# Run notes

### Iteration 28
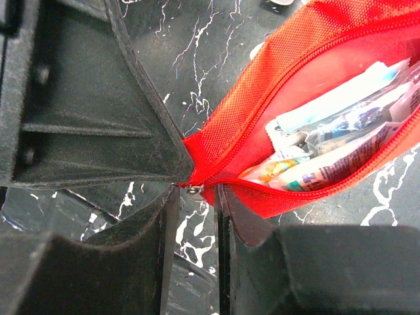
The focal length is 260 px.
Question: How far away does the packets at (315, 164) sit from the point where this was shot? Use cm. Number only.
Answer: 13.9

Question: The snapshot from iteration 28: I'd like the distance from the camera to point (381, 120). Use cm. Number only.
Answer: 13.6

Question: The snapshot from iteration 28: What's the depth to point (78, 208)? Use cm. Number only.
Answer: 28.1


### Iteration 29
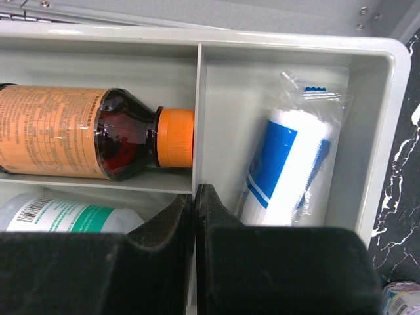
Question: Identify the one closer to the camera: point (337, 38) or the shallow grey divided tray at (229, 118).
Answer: point (337, 38)

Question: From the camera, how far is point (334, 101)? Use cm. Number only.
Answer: 12.4

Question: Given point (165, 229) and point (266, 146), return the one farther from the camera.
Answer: point (266, 146)

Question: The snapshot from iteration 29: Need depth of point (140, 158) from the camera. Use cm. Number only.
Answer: 11.7

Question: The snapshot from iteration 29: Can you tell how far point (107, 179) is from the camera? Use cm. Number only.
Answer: 12.1

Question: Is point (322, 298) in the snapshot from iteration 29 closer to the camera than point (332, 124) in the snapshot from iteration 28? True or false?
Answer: True

